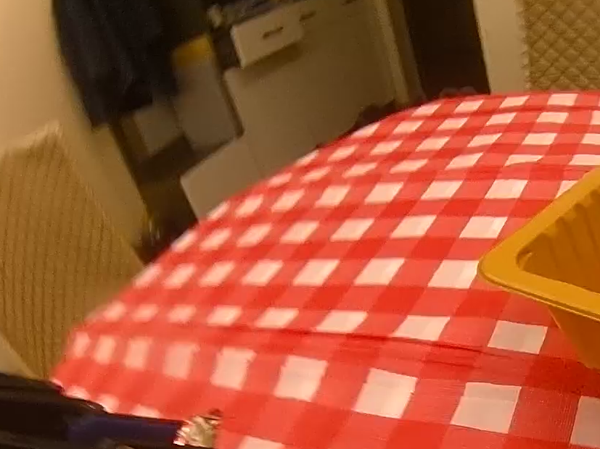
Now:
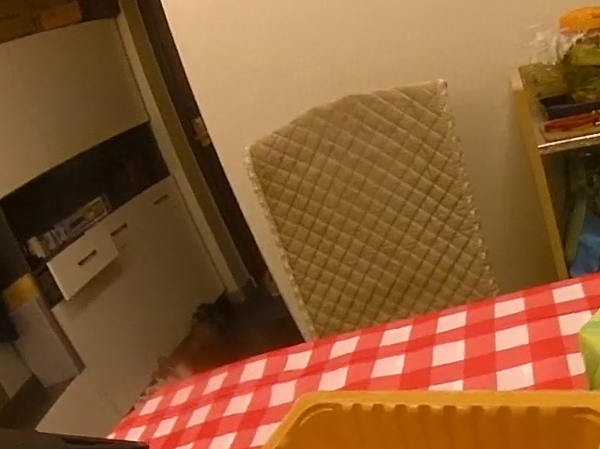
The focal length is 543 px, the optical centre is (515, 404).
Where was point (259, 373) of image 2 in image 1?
[569, 102]
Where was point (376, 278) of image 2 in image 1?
out of view
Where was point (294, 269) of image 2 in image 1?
[533, 67]
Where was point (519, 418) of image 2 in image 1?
out of view
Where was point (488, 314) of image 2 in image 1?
out of view
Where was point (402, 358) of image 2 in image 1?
out of view
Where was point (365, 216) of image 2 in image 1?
out of view
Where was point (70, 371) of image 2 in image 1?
[227, 135]
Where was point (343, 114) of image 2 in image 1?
out of view
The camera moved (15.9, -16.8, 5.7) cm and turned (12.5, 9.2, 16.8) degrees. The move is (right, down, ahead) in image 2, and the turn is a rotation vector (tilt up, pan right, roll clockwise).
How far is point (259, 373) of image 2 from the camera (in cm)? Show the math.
Match in image 1: (569, 102)
Lens distortion: too large to triangulate
Estimated depth ≈ 52.2 cm
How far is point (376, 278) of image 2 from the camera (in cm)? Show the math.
Match in image 1: out of view, so can't triangulate
Estimated depth ≈ 109.2 cm
